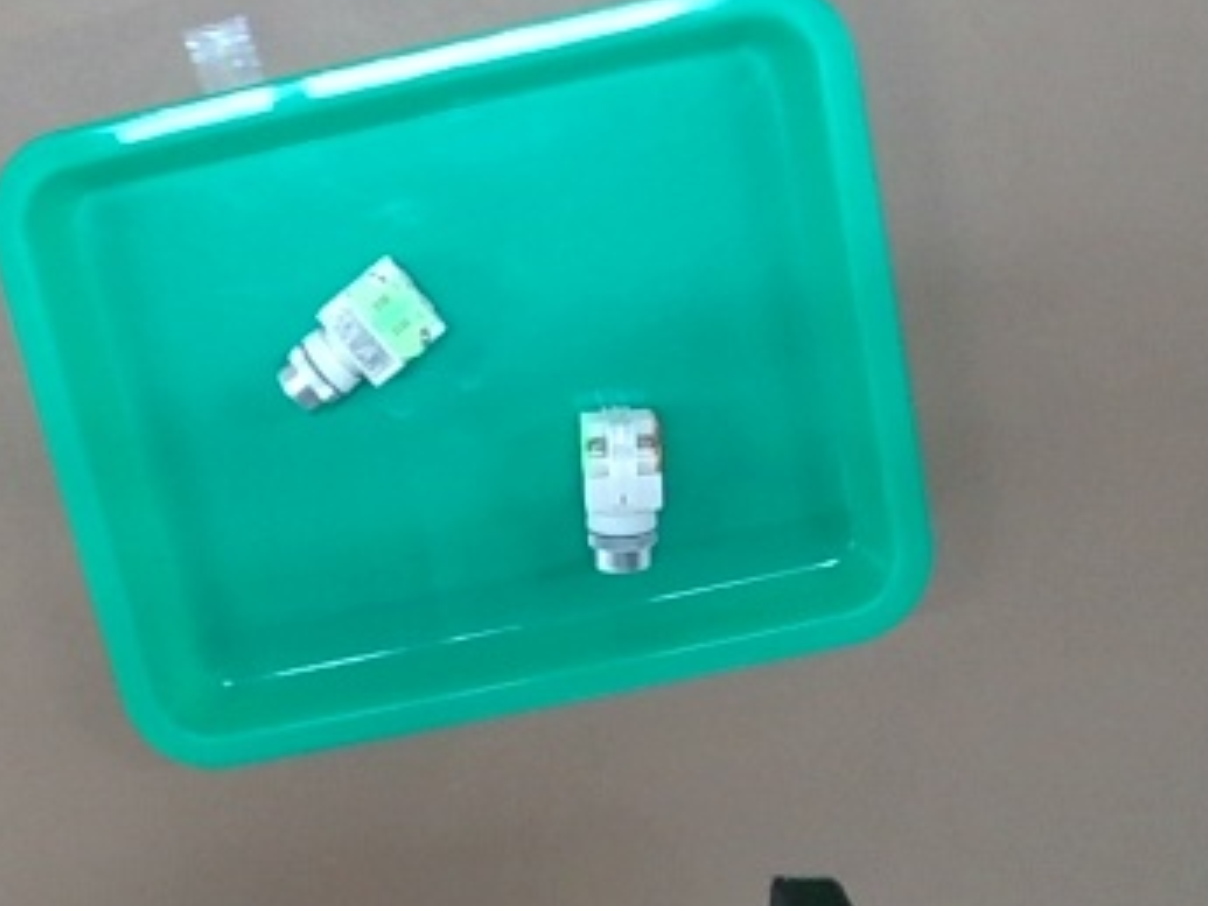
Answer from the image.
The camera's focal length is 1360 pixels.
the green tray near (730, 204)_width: 33 cm.
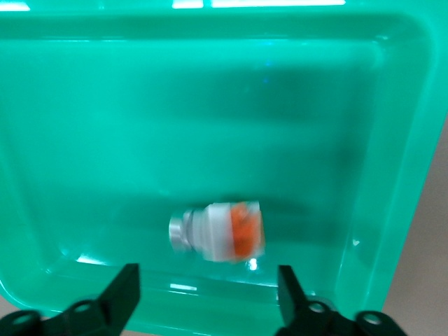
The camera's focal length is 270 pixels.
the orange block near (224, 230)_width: 4 cm.
